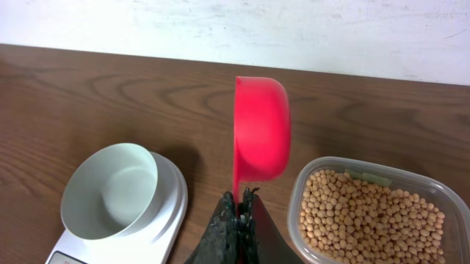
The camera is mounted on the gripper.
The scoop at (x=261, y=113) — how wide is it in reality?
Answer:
about 2.3 cm
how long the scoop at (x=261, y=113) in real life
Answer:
about 4.6 cm
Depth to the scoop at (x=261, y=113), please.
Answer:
about 9.7 cm
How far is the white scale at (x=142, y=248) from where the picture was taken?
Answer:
about 29.5 cm
